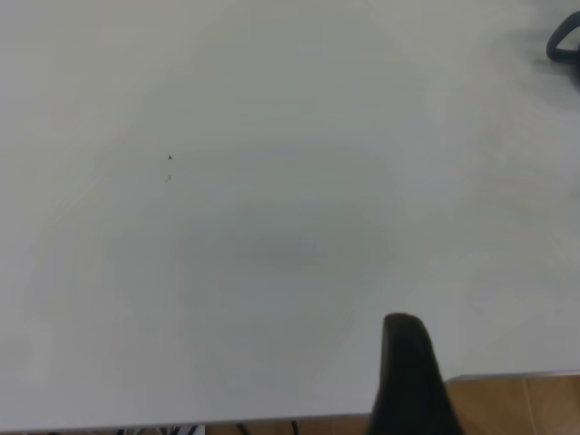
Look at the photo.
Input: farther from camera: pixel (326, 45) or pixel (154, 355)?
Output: pixel (326, 45)
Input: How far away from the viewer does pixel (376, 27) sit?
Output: approx. 0.611 metres
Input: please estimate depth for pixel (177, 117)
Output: approx. 0.570 metres
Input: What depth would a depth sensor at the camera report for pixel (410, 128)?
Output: approx. 0.560 metres
